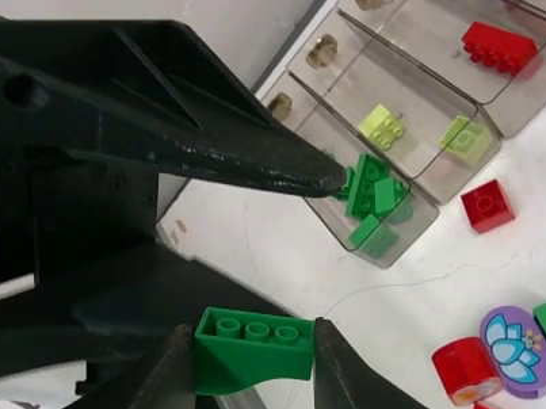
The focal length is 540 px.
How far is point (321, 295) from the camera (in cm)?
53.9
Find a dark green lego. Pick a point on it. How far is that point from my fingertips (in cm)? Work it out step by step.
Where the fingertips would meet: pixel (256, 333), depth: about 14.9 cm
Dark green lego: pixel (254, 348), depth: about 13.6 cm
Ahead = object depth - fingertip depth = 13.6 - 14.9 = -1.3 cm
Right of the fingertips: about 0.0 cm
Down from the fingertips: about 0.2 cm
Straight-line distance = sqrt(ahead^2 + right^2 + down^2) = sqrt((-1.3)^2 + 0.0^2 + 0.2^2) = 1.3 cm
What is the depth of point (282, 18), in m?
0.750
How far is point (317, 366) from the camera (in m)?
0.120
